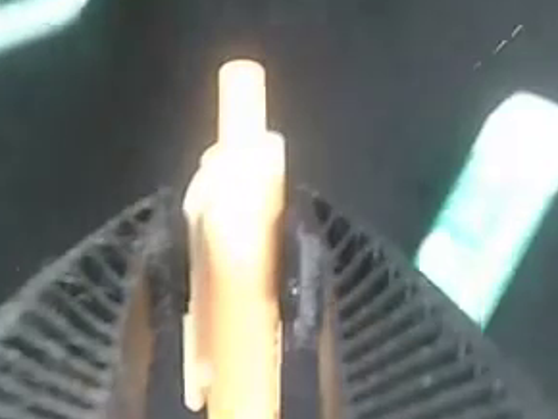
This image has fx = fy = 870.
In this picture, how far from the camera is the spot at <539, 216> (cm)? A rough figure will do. roughly 21 cm
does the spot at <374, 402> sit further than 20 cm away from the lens no
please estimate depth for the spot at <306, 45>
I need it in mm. roughly 200 mm
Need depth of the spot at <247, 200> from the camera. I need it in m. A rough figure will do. roughly 0.13 m
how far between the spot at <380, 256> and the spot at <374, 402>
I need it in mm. roughly 29 mm
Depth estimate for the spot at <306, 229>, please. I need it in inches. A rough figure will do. roughly 5 in
